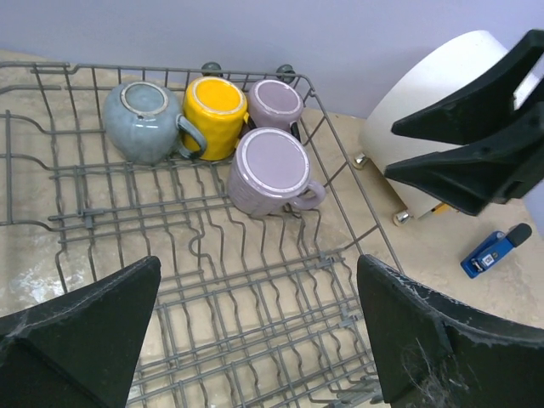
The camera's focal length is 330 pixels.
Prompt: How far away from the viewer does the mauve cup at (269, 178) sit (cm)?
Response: I'd say 40.7 centimeters.

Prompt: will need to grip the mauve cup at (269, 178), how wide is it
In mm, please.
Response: That'd be about 105 millimeters.

